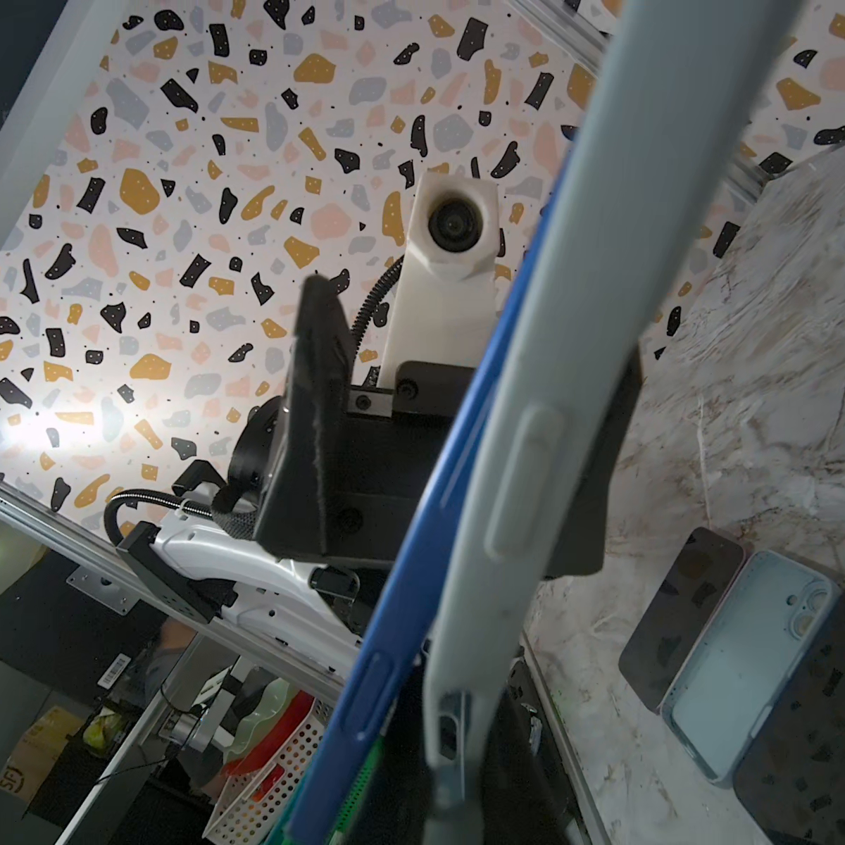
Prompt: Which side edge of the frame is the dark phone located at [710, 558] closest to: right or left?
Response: right

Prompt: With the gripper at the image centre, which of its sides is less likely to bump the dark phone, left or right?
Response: left

